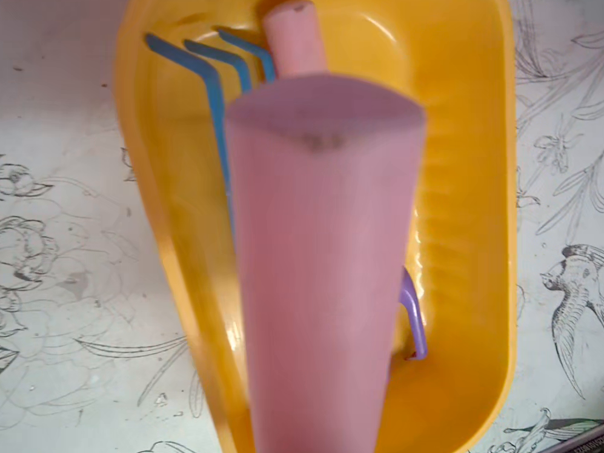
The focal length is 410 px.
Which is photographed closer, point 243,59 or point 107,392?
point 243,59

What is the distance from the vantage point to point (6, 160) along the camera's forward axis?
0.593ft

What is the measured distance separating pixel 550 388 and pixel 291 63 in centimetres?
33.5

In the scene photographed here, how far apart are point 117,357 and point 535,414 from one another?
1.123 ft

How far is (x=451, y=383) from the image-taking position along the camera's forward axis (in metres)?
0.245

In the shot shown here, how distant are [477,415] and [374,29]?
0.688 ft

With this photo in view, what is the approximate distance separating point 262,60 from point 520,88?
6.93 inches

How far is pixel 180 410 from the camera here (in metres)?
0.228

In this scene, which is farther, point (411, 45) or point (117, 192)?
point (411, 45)

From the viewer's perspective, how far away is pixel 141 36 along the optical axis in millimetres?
133

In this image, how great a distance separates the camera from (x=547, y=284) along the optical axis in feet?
1.026

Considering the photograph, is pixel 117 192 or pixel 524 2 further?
pixel 524 2

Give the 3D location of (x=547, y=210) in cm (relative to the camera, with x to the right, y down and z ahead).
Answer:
(18.2, -1.0, 29.8)

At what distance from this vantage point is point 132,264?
0.206 m

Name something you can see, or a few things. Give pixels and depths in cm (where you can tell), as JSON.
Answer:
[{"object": "storage box", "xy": [500, 155], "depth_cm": 19.4}, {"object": "rake", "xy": [323, 283]}]

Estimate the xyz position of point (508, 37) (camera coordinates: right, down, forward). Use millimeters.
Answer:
(89, -76, 179)

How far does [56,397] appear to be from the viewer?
204mm

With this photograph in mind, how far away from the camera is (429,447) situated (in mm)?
232
